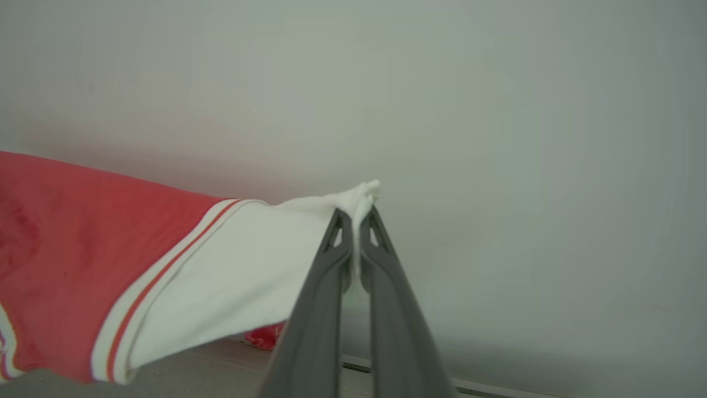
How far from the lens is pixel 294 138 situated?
209mm

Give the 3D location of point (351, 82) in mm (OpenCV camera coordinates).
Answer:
(-1, -85, 202)

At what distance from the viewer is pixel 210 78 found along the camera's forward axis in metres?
0.20

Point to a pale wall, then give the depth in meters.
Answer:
(496,110), 0.187 meters

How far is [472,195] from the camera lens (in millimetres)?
217

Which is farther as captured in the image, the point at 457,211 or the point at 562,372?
the point at 562,372

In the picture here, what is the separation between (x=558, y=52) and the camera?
180mm

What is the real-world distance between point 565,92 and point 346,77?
0.15 meters

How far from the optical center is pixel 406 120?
0.614 feet

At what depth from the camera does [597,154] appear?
183 mm

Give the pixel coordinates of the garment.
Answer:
(67, 237)

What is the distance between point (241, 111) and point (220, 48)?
2.29 inches

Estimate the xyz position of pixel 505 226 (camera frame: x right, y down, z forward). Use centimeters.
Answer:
(13.2, 2.6, 23.3)

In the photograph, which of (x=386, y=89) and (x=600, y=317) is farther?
(x=600, y=317)

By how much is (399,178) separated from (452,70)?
0.285 ft

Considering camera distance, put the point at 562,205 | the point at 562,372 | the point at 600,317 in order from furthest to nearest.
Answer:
the point at 562,372, the point at 600,317, the point at 562,205

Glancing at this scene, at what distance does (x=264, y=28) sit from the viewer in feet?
0.68

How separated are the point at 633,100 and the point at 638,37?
4.0 centimetres

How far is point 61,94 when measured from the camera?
214 millimetres
